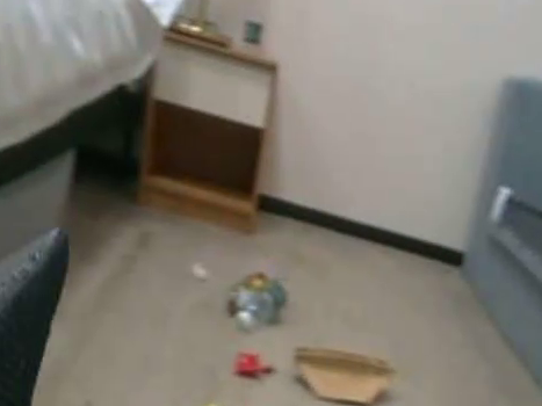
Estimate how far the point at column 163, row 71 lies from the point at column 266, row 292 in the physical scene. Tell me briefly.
Roughly 0.70 m in a straight line.

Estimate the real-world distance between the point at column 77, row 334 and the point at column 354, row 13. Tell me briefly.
Somewhere around 1.35 m.

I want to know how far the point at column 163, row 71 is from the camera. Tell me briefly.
1.74 m or so.

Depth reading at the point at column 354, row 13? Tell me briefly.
Roughly 2.01 m.

